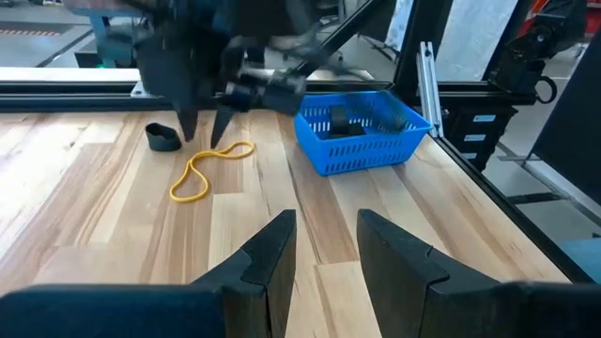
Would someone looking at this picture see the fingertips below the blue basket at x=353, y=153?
Yes.
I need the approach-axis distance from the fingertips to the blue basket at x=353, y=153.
Along the gripper's pointing direction, the blue basket at x=353, y=153 lies ahead of the fingertips by 0.240 metres.
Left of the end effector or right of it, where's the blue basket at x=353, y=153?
Measured against the claw, the blue basket at x=353, y=153 lies right.
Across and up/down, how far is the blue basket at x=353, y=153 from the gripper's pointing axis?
To line the gripper up with the blue basket at x=353, y=153 in its own frame, it should move 0.048 metres to the right and 0.045 metres down.
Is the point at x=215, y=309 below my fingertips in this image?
Yes.
